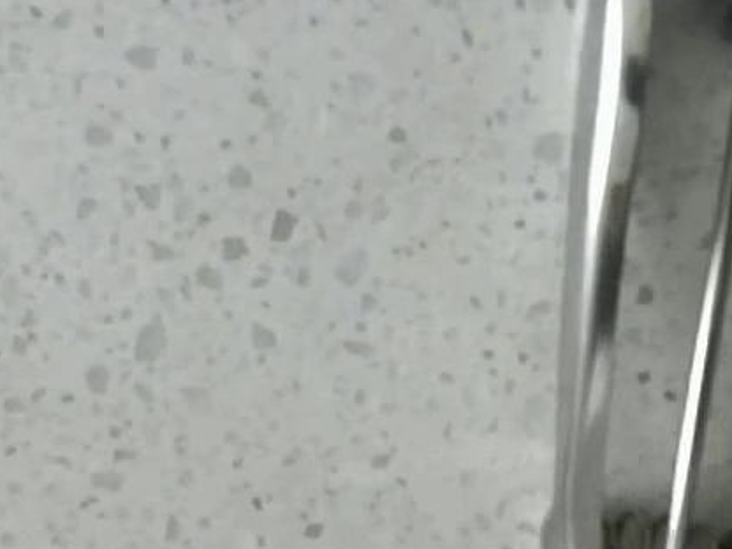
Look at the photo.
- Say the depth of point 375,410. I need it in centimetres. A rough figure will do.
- 21 cm
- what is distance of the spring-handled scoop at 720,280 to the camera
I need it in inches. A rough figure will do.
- 8 in
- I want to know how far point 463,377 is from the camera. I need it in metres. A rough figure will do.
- 0.21 m
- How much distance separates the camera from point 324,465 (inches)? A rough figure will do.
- 8 in
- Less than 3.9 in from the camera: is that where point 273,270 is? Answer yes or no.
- no
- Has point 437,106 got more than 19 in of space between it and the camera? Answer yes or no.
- no
